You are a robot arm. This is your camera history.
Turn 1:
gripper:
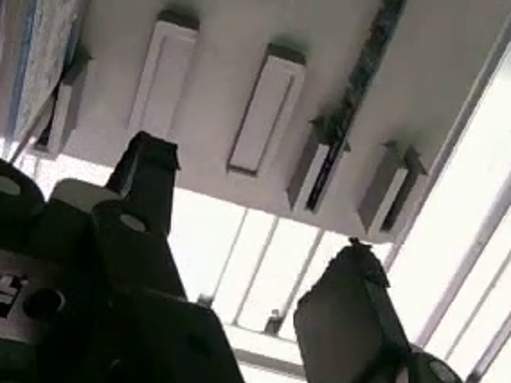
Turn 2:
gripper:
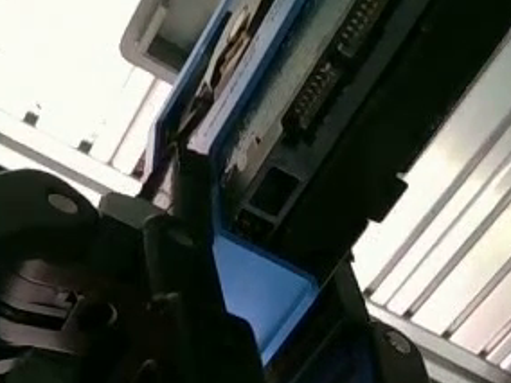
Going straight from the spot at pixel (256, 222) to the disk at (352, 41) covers 0.033 m.
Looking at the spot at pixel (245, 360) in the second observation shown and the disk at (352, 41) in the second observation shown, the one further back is the disk at (352, 41) in the second observation shown.
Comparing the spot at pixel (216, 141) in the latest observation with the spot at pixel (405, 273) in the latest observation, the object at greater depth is the spot at pixel (405, 273) in the latest observation.
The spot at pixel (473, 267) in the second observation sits 0.552 m from the camera.
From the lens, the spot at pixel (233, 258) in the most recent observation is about 0.122 m away.
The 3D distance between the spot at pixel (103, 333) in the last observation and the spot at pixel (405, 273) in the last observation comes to 0.466 m.
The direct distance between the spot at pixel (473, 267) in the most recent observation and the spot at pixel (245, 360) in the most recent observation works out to 0.495 m.
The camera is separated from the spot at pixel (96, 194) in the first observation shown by 0.118 m.
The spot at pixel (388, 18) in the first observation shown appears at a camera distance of 0.291 m.
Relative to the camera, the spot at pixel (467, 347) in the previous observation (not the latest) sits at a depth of 0.393 m.
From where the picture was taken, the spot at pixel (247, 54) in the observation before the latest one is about 0.310 m away.
